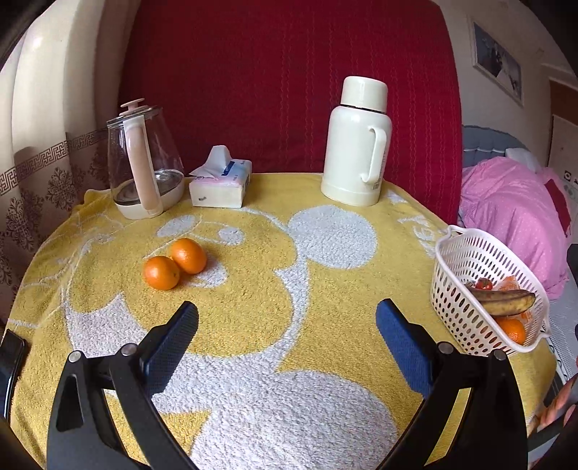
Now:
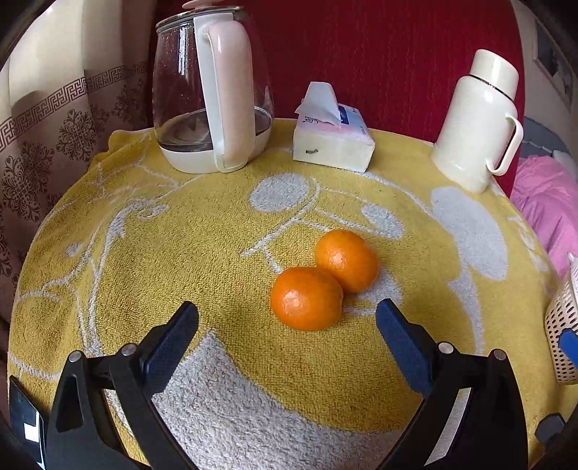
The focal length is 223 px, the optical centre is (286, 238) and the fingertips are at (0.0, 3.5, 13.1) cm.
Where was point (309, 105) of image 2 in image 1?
[205, 166]
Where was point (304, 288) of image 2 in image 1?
[155, 265]
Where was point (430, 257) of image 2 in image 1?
[262, 254]
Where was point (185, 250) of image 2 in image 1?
[118, 258]
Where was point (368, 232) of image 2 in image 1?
[215, 242]
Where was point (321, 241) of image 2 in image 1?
[173, 245]
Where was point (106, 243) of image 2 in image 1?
[80, 255]
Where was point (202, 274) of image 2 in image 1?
[123, 267]
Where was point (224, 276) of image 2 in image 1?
[133, 268]
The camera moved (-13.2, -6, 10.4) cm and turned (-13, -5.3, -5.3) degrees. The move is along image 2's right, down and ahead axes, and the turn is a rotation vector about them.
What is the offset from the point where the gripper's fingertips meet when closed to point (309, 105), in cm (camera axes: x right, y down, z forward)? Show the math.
Match in image 1: (205, 166)
Lens distortion: too large to triangulate
Estimated depth ≈ 25.5 cm
Right of the camera ≈ 3.0 cm
Down from the camera ≈ -17.5 cm
Offset = (right, down, depth) − fingertips = (3.0, -17.5, 25.5) − (0.0, 3.5, 13.1) = (3.0, -21.0, 12.4) cm
Between the fingers? no
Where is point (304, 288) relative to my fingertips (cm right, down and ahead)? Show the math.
Match in image 1: (155, 265)
Lens distortion: too large to triangulate
Estimated depth ≈ 11.4 cm
Right of the camera = (x − centre x) × depth ÷ focal length = (304 − 286) × 11.4 ÷ 223 = 0.9 cm
Down from the camera = (y − centre y) × depth ÷ focal length = (288 − 238) × 11.4 ÷ 223 = 2.6 cm
Offset = (right, down, depth) − fingertips = (0.9, 2.6, 11.4) − (0.0, 3.5, 13.1) = (0.9, -0.9, -1.7) cm
Between the fingers? maybe
